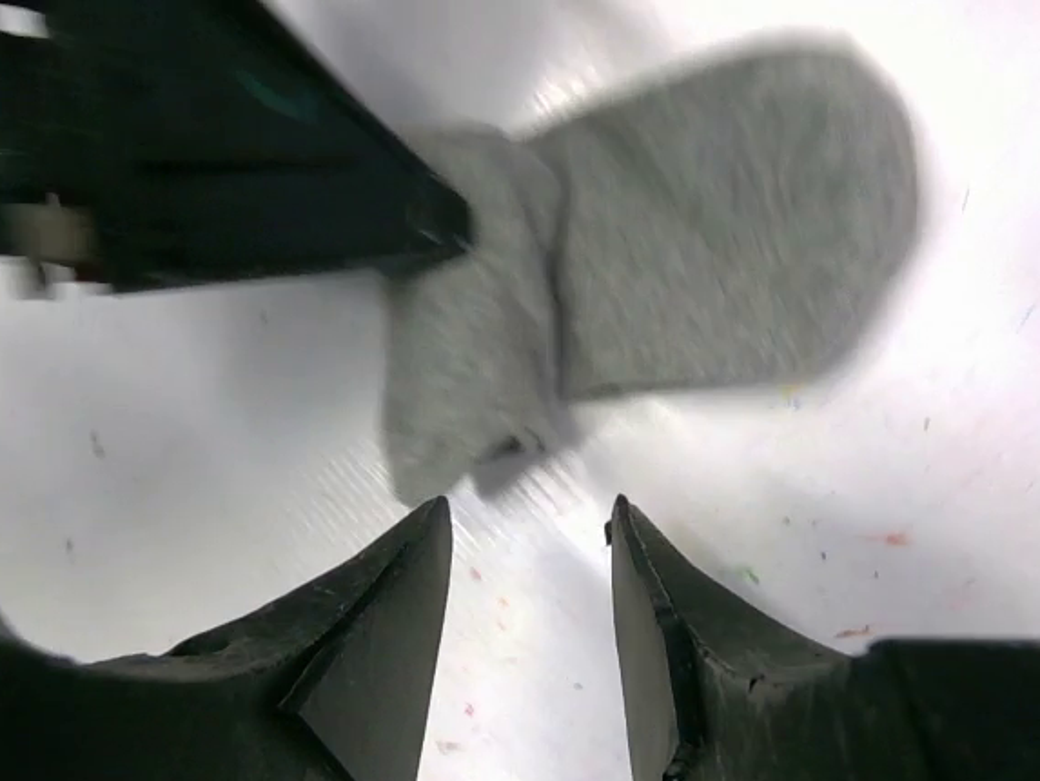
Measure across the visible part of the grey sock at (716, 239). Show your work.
Physical span ≈ 13.5 cm
Edges: (393, 327), (915, 185)
Span in the image = √((915 - 393)² + (327 - 185)²) = 541 px
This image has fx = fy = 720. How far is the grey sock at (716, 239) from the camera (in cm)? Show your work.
Distance = focal length × physical span / span in the image = 720 × 13.5 / 541 = 18.0 cm
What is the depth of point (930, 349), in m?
0.176
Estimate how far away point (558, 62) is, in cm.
19.9
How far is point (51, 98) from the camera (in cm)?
11.5
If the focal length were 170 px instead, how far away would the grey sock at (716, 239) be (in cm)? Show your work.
Distance = focal length × physical span / span in the image = 170 × 13.5 / 541 = 4.2 cm
